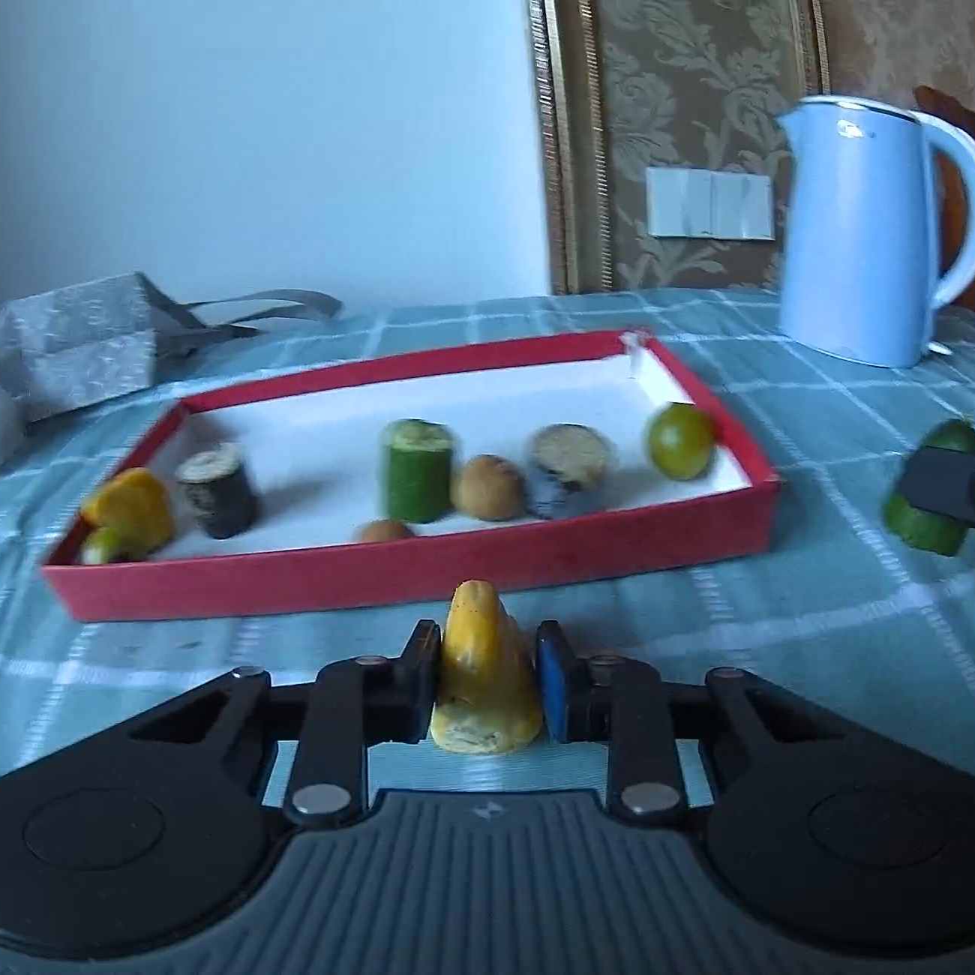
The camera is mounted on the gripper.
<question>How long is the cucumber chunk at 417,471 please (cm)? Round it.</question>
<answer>5 cm, roughly.</answer>
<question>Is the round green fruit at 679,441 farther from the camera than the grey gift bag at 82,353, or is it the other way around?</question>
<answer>The grey gift bag lies farther out.</answer>
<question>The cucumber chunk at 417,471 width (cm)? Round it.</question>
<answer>Approximately 3 cm.</answer>
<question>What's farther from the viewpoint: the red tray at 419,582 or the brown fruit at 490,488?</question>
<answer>The brown fruit is more distant.</answer>
